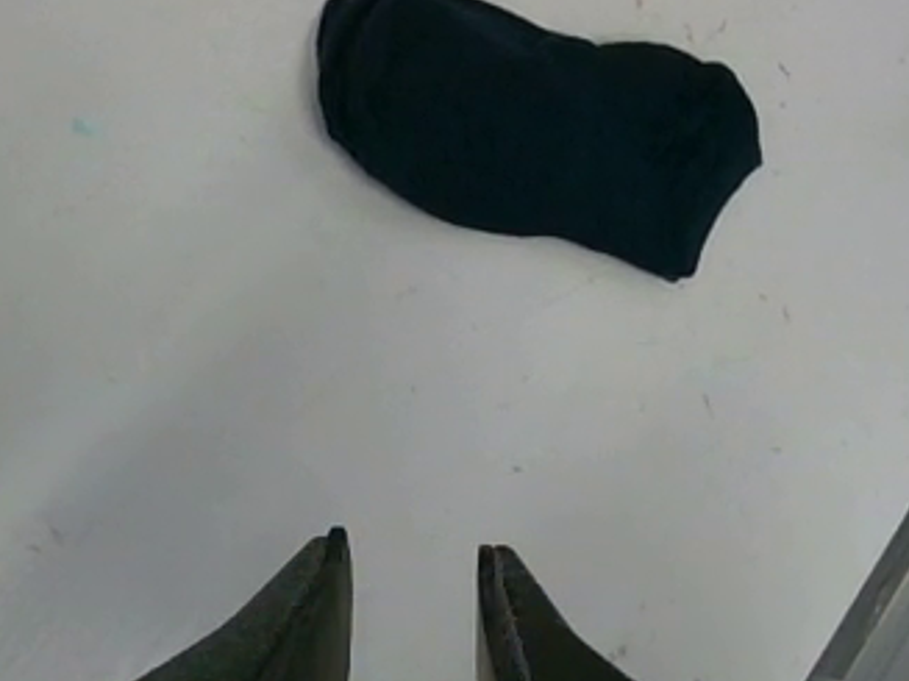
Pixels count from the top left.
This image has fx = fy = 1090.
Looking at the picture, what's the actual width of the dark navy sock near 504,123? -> 8.0 centimetres.
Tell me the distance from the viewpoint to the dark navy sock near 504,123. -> 40.2 centimetres.
